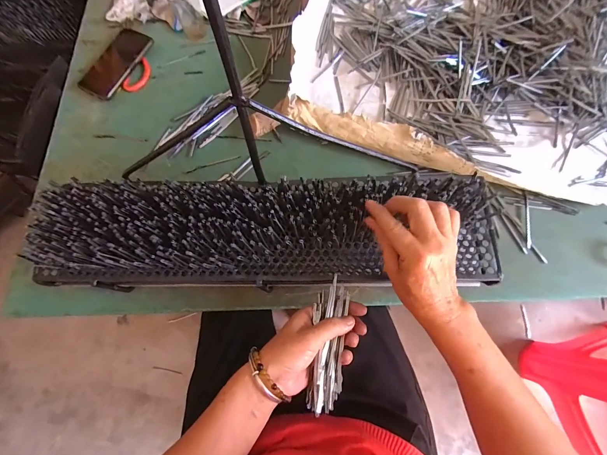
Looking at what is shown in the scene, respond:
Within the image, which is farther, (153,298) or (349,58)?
(349,58)

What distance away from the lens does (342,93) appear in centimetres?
55.2

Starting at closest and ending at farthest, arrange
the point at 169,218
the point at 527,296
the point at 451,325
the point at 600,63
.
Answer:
1. the point at 451,325
2. the point at 169,218
3. the point at 527,296
4. the point at 600,63

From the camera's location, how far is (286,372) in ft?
0.970

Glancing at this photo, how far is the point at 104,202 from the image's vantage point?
0.369m

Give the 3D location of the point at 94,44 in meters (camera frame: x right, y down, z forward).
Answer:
(-0.461, -0.405, 0.639)

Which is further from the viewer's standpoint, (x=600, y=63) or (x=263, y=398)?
(x=600, y=63)

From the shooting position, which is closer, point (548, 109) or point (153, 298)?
point (153, 298)

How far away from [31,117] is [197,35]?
354mm

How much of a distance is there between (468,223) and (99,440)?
1229mm

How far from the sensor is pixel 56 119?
1.853 ft

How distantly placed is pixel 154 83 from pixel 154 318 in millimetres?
799

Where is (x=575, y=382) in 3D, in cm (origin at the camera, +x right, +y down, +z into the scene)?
(72.7, 41.5, 77.2)

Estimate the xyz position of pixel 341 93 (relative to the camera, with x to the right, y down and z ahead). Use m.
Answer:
(0.072, -0.255, 0.551)

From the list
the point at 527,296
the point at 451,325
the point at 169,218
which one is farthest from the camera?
the point at 527,296

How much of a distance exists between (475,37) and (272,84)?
39.4cm

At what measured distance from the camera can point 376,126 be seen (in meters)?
0.479

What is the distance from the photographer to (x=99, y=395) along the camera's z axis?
0.967 meters

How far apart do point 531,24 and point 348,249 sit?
58.5 centimetres

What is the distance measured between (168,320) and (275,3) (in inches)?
39.56

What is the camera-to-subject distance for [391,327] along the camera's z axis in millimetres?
513

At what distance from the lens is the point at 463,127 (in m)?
0.499

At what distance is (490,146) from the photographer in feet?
1.612
